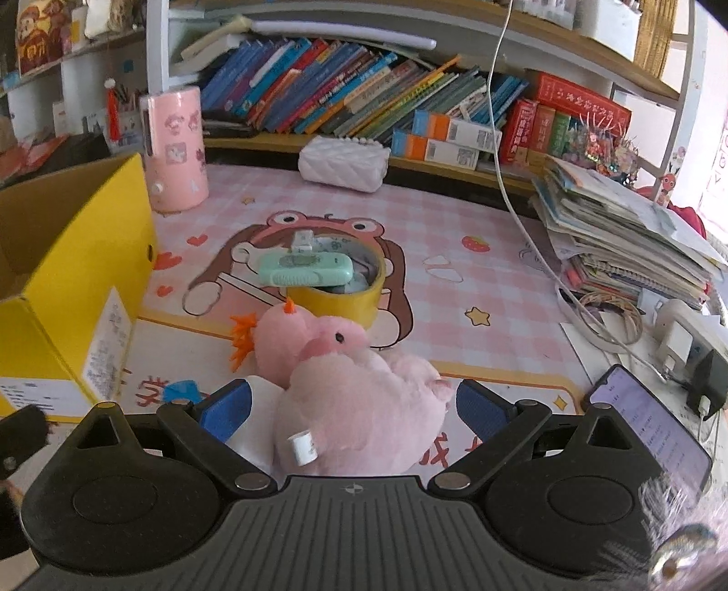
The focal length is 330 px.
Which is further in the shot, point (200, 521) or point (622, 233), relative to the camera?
point (622, 233)

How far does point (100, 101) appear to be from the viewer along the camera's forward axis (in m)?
0.627

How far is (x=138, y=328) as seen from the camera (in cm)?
24.6

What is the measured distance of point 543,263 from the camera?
37.8cm

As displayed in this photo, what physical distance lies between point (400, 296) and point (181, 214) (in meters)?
0.299

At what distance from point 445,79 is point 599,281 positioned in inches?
15.46

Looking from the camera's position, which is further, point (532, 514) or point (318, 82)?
point (318, 82)

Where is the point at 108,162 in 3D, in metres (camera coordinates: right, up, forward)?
(-0.233, 0.134, 0.245)

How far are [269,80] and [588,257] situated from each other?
576 mm

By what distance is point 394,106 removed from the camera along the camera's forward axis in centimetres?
50.4

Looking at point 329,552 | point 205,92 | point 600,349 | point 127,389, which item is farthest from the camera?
point 205,92

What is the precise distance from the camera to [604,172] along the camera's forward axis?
17.26 inches

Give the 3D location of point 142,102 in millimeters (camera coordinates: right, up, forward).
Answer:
(-245, 233, 291)

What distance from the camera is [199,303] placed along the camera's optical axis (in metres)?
0.277

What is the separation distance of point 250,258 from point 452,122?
370mm

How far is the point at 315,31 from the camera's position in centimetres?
41.8

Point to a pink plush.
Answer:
(360,400)

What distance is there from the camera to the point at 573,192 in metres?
0.313
